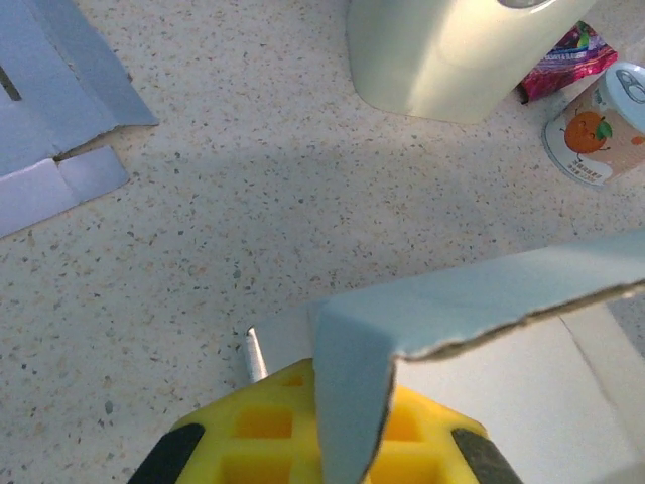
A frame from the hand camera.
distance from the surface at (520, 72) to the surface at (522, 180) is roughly 3.2in
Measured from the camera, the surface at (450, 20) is 8.9in away.
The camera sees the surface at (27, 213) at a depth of 7.8in.
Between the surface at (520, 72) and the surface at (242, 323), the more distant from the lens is the surface at (520, 72).
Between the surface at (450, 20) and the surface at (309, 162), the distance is 4.7in.
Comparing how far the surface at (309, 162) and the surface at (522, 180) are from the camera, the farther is the surface at (522, 180).
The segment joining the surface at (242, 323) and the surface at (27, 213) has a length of 4.8in.
